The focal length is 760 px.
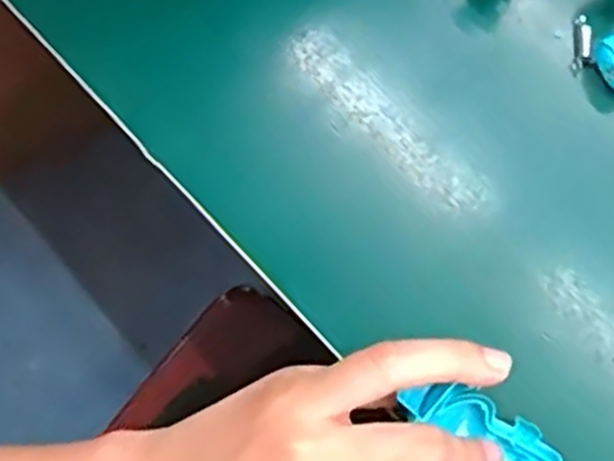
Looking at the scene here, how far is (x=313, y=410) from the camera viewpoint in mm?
264

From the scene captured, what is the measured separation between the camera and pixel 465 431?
30.0cm

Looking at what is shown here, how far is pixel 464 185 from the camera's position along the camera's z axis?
325 millimetres

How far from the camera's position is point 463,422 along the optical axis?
11.80 inches
